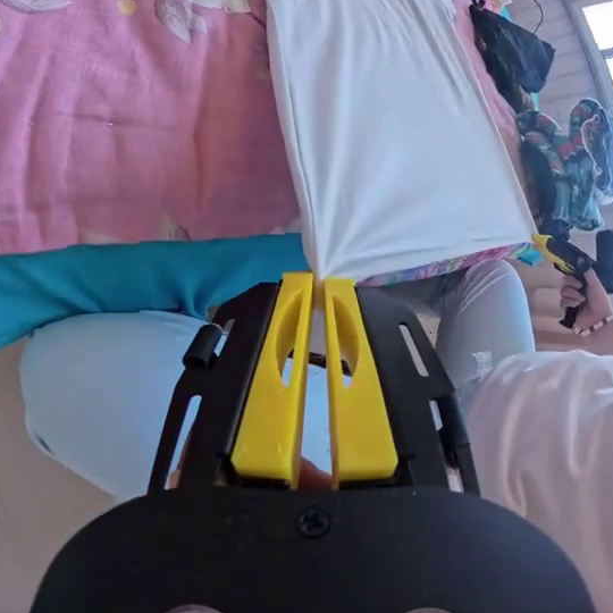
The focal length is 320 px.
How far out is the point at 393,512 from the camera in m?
0.050

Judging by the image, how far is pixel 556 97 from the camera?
106.1cm

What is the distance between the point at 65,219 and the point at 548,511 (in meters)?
0.368

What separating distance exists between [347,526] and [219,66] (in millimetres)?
234

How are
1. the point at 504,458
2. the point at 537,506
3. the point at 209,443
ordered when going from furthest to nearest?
the point at 504,458
the point at 537,506
the point at 209,443

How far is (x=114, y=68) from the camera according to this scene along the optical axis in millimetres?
127

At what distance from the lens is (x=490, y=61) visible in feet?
1.610

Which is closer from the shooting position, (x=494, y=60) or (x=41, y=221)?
(x=41, y=221)

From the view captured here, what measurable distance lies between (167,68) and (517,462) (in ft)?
1.232

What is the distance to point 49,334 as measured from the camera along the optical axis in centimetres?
16.3

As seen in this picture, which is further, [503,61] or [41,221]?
[503,61]

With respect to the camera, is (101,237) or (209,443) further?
(101,237)

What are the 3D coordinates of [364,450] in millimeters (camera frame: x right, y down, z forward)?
(12, 32, 66)

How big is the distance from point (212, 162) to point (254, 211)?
4.4cm

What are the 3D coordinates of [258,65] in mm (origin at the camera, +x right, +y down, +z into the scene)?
(-37, -169, 184)

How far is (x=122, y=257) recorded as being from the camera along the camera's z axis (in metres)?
0.174

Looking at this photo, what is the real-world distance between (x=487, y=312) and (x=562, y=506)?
369mm

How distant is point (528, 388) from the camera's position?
252 mm

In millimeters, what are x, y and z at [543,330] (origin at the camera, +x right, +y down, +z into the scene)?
(1147, 147, 1297)

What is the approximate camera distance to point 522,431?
0.224 meters

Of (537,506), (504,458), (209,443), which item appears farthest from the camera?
(504,458)

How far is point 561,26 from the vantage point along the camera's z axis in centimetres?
88.9

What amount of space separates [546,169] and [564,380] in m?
0.584
